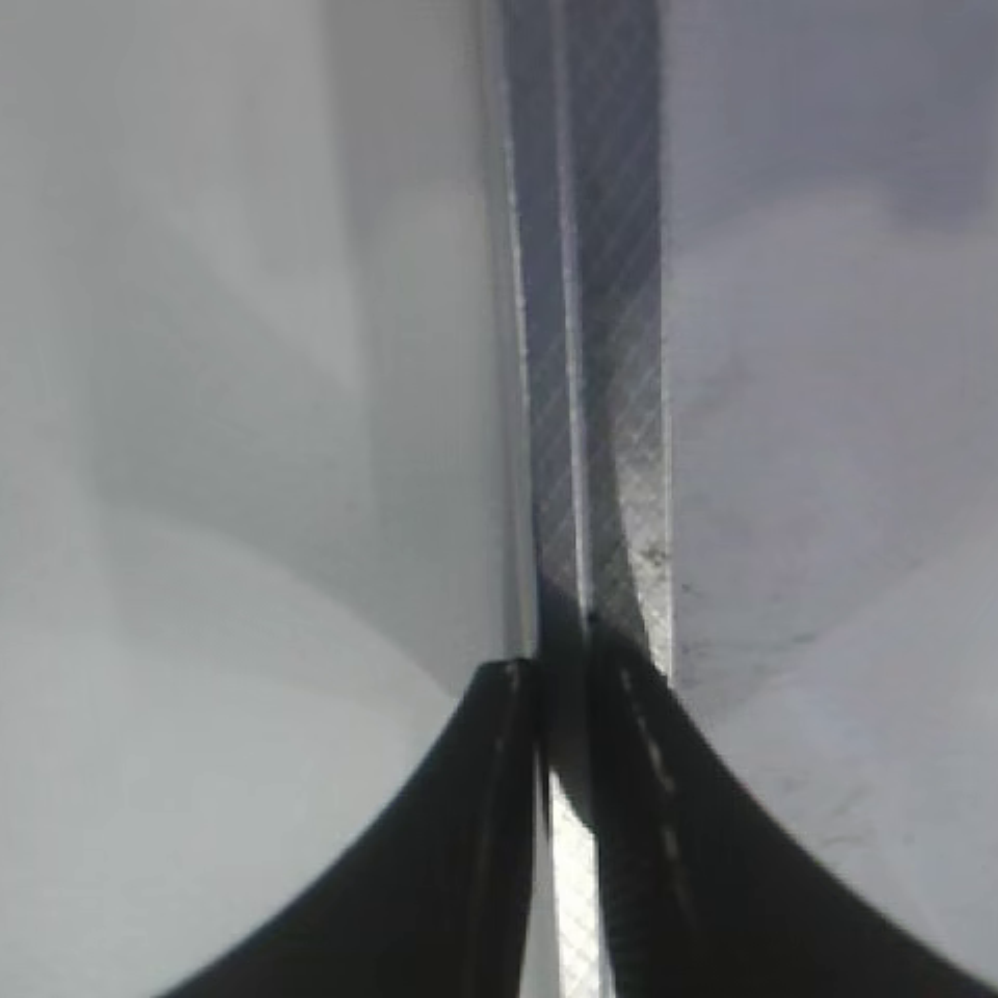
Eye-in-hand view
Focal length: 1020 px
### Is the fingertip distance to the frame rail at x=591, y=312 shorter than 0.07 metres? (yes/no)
yes

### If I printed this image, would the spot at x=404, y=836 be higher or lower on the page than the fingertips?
lower

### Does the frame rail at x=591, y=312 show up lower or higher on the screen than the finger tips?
higher

